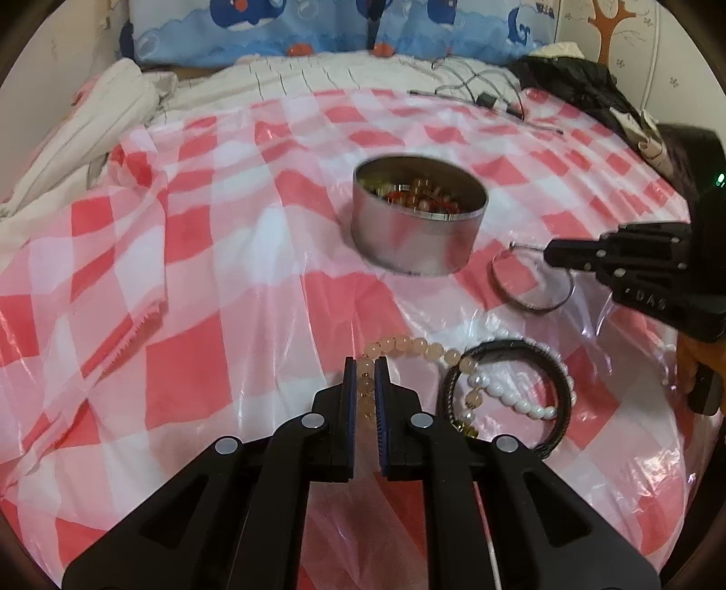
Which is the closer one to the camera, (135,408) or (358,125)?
(135,408)

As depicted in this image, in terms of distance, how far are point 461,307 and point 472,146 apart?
10.32 inches

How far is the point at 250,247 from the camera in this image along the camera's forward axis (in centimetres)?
15.3

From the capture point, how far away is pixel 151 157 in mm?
221

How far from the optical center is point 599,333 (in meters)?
0.150

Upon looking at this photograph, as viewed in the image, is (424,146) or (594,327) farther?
(424,146)

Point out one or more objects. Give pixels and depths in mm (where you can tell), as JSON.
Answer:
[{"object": "silver bangle", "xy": [531, 282]}, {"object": "black braided bracelet", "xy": [562, 390]}, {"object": "peach bead bracelet", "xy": [403, 347]}, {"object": "round silver tin", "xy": [419, 220], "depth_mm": 153}]

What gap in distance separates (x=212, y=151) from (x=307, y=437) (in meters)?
0.348

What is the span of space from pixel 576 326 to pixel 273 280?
19.8cm

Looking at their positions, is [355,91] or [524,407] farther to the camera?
[355,91]

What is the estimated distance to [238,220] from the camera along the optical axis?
0.172m

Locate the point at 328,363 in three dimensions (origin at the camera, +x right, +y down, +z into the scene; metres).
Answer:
(-0.015, 0.031, 0.126)

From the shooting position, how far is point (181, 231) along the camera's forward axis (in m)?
0.172

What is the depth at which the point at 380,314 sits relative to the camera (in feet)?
0.494

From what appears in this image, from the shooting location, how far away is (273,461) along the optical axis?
0.059 m

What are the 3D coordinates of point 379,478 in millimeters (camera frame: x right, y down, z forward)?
(8, 74, 97)

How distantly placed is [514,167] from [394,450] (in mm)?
324

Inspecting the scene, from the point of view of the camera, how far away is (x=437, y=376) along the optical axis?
0.130 meters
